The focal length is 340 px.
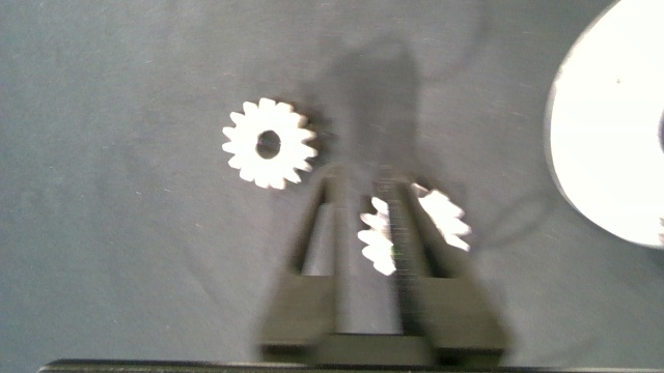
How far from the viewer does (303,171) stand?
0.618ft

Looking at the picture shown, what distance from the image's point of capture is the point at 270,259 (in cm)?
20.5

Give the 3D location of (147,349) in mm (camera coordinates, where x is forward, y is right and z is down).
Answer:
(228, -126, 112)

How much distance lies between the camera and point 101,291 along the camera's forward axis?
0.217 m

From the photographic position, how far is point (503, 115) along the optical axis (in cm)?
17.7

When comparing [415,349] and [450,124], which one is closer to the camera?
[415,349]

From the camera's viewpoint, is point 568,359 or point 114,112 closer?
point 114,112

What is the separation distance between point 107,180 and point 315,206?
0.156 metres

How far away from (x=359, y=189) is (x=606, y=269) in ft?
0.511

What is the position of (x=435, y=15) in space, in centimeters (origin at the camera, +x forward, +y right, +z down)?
(16.7, 5.2, -8.5)

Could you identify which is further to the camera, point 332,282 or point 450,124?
point 450,124

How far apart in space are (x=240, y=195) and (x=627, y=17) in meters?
0.216

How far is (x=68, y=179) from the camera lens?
0.648 feet

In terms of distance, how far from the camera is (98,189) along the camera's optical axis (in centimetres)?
19.8

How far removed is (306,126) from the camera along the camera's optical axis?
18.2 cm

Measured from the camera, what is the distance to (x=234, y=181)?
0.634 ft

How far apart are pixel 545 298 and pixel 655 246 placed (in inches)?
2.53

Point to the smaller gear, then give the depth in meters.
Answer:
[270,156], 0.172 meters
